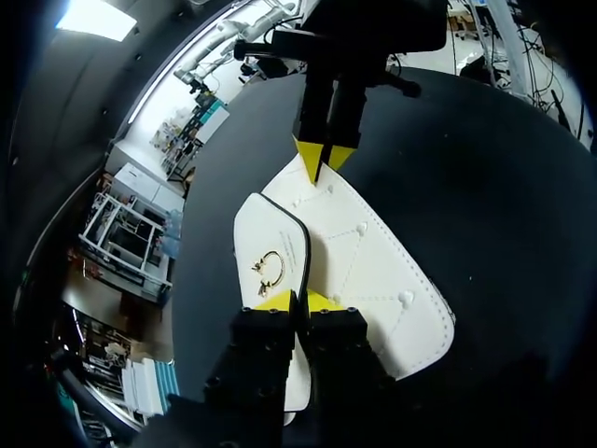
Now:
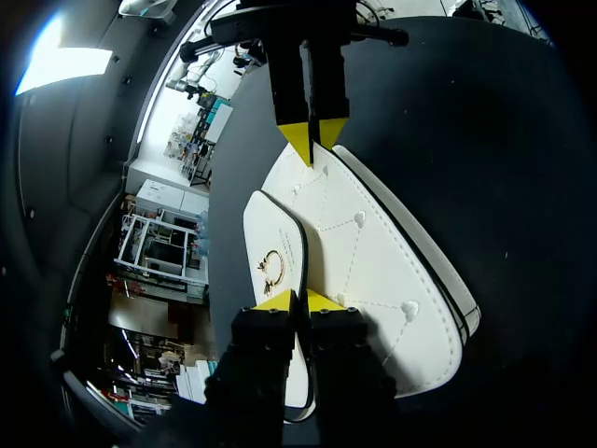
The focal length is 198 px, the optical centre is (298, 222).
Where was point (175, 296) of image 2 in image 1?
[131, 288]
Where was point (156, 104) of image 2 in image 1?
[157, 89]
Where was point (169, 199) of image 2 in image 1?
[144, 188]
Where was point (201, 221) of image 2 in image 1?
[170, 219]
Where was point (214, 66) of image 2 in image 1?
[222, 67]
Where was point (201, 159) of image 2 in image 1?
[184, 156]
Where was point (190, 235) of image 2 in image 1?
[157, 230]
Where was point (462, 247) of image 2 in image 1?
[432, 269]
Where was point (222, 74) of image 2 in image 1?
[227, 77]
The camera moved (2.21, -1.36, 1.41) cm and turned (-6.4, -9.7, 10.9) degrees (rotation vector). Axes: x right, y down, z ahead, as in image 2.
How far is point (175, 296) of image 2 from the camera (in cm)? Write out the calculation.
In image 1: (131, 288)
Lens distortion: too large to triangulate
Depth by eye ~ 252.4 cm
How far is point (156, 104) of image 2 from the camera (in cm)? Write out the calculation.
In image 1: (157, 89)
Lens distortion: too large to triangulate
Depth by eye ~ 362.9 cm
